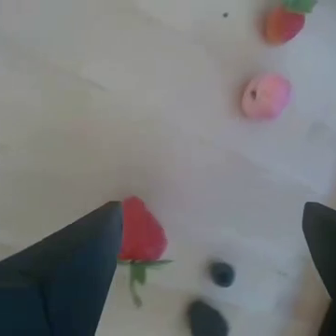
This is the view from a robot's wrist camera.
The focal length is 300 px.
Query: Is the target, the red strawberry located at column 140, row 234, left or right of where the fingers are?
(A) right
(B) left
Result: B
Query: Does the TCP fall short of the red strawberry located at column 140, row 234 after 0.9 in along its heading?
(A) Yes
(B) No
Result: A
